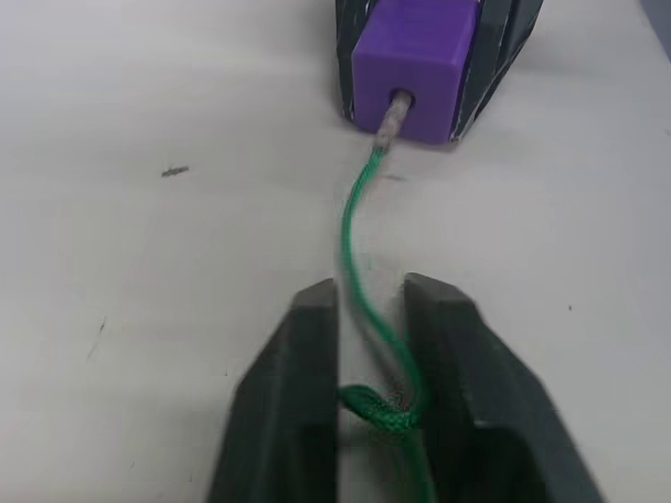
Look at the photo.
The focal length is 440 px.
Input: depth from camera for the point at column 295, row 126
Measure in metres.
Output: 0.133
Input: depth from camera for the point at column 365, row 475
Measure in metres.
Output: 0.080
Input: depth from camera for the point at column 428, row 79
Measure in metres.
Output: 0.113
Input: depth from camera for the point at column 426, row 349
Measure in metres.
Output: 0.079
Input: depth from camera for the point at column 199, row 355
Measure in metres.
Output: 0.092
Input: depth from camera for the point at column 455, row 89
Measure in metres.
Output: 0.113
